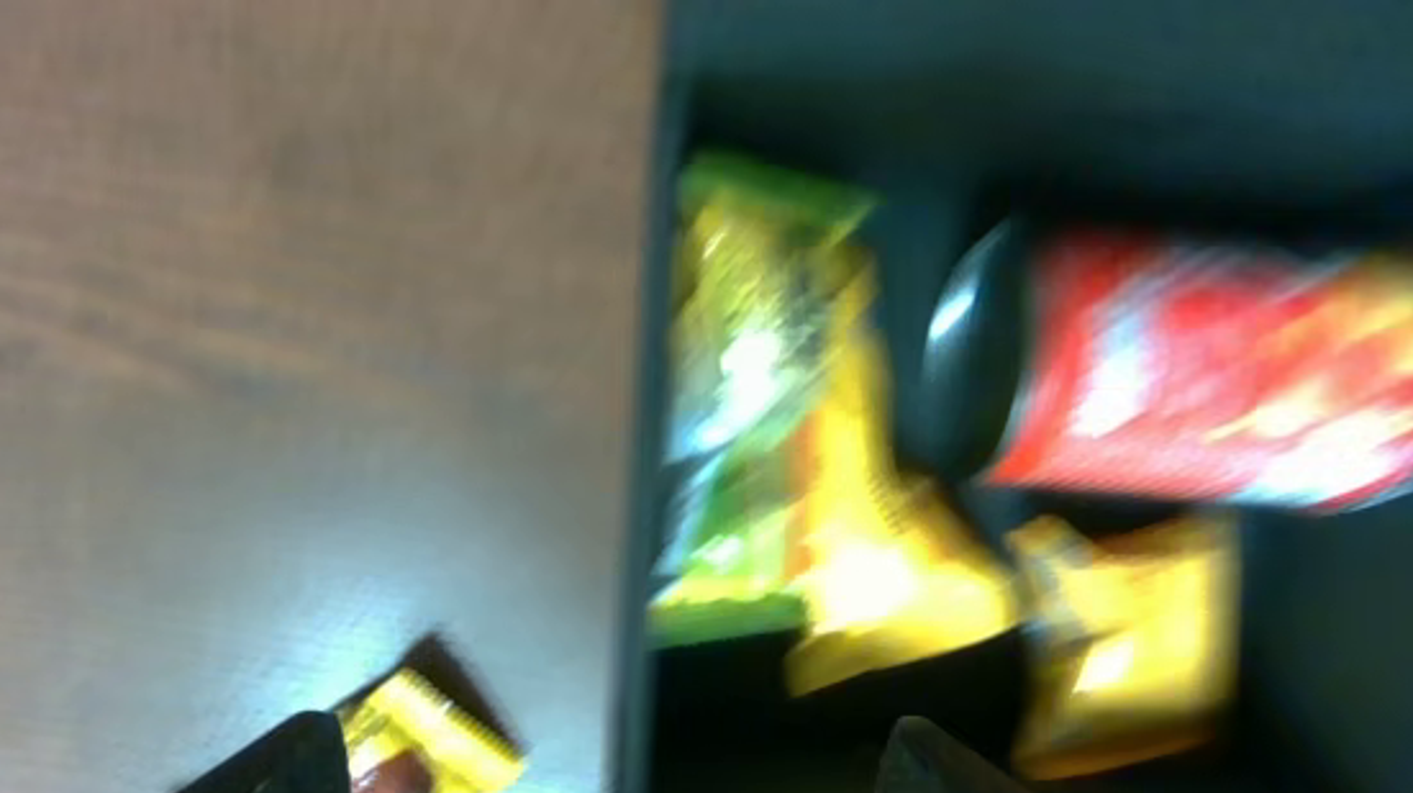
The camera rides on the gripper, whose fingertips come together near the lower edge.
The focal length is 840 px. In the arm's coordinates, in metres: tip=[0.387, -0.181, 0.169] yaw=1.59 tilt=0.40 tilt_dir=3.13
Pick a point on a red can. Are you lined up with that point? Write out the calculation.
Red can: at (1219, 360)
Spot straight below the gripper: (596, 536)
Offset right in the image ≈ 0.137 m
Offset up in the image ≈ 0.054 m
Image right, in the arm's axes = (cos(yaw), sin(yaw)) = (cos(1.59), sin(1.59)) = (-0.019, 1.000)
Image up, in the arm's axes = (-sin(yaw), cos(yaw)) = (-1.000, -0.019)
Move = offset right · image right + offset up · image up = 0.137 · (-0.019, 1.000) + 0.054 · (-1.000, -0.019) = (-0.057, 0.136) m
Goal = tip + move = (0.387, -0.181) + (-0.057, 0.136) = (0.330, -0.045) m
Distance to move = √((-0.057)² + 0.136²) = 0.147 m
Lined up (within 0.02 m)? 0.147 ≥ 0.02, so no
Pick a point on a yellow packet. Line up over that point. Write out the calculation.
Yellow packet: at (432, 766)
Spot straight below the gripper: (596, 536)
Offset right in the image ≈ -0.050 m
Offset up in the image ≈ -0.071 m
Image right, in the arm's axes = (cos(yaw), sin(yaw)) = (cos(1.59), sin(1.59)) = (-0.019, 1.000)
Image up, in the arm's axes = (-sin(yaw), cos(yaw)) = (-1.000, -0.019)
Move = offset right · image right + offset up · image up = -0.050 · (-0.019, 1.000) + (-0.071) · (-1.000, -0.019) = (0.072, -0.049) m
Goal = tip + move = (0.387, -0.181) + (0.072, -0.049) = (0.459, -0.230) m
Distance to move = √(0.072² + (-0.049)²) = 0.087 m
Already lined up (within 0.02 m)? 0.087 ≥ 0.02, so no
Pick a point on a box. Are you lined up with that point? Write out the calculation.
Box: at (986, 106)
Spot straight below the gripper: (596, 536)
Offset right in the image ≈ 0.091 m
Offset up in the image ≈ 0.114 m
Image right, in the arm's axes = (cos(yaw), sin(yaw)) = (cos(1.59), sin(1.59)) = (-0.019, 1.000)
Image up, in the arm's axes = (-sin(yaw), cos(yaw)) = (-1.000, -0.019)
Move = offset right · image right + offset up · image up = 0.091 · (-0.019, 1.000) + 0.114 · (-1.000, -0.019) = (-0.116, 0.089) m
Goal = tip + move = (0.387, -0.181) + (-0.116, 0.089) = (0.271, -0.092) m
Distance to move = √((-0.116)² + 0.089²) = 0.146 m
Lined up (within 0.02 m)? 0.146 ≥ 0.02, so no
